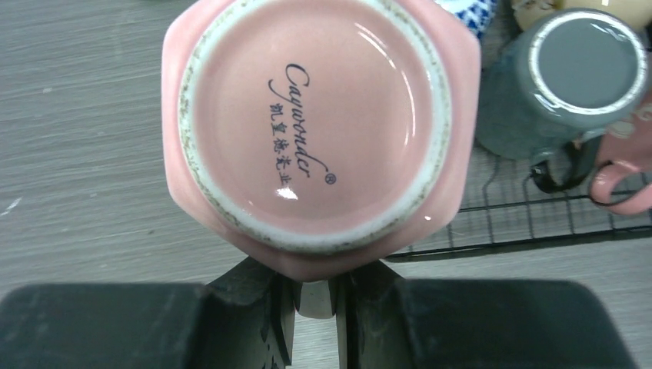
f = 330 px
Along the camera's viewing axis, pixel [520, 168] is 32 cm out.
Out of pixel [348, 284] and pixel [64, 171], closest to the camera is pixel [348, 284].
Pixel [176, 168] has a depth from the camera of 7 cm.
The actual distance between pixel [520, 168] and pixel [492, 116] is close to 9 cm.
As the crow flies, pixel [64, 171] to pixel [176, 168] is 34 cm.
